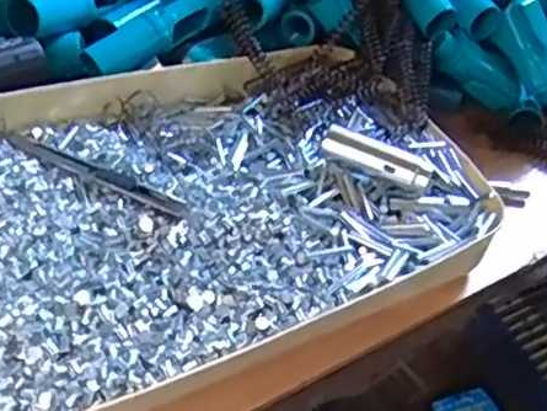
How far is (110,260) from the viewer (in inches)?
15.15

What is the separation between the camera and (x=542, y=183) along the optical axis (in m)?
0.56

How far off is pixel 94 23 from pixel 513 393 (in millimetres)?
523

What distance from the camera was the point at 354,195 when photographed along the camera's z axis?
0.44 metres

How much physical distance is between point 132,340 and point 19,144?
0.17 metres

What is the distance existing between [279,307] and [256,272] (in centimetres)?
2.5

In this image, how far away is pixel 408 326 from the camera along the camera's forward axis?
1.409 ft

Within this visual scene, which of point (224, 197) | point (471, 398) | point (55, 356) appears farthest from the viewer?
point (471, 398)

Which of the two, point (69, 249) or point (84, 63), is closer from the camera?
point (69, 249)

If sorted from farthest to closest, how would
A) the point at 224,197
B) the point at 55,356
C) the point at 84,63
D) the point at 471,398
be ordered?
1. the point at 471,398
2. the point at 84,63
3. the point at 224,197
4. the point at 55,356

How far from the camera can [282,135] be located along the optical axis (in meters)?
0.49

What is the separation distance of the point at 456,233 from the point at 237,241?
0.14 meters

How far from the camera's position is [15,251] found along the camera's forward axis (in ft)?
1.24

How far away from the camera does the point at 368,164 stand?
440 mm

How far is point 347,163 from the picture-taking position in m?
0.45

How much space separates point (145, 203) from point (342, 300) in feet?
0.41

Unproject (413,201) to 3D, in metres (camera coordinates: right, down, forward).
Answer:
(0.087, -0.003, 0.439)

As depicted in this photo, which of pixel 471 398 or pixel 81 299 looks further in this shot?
pixel 471 398

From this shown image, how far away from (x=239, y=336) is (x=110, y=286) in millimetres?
72

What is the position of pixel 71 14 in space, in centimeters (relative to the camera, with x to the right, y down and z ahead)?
(-14.5, -13.8, 51.5)

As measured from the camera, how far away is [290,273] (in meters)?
0.39

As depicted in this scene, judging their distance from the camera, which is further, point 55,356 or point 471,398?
point 471,398

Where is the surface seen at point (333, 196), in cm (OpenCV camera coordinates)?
(3.8, -0.6, 44.5)
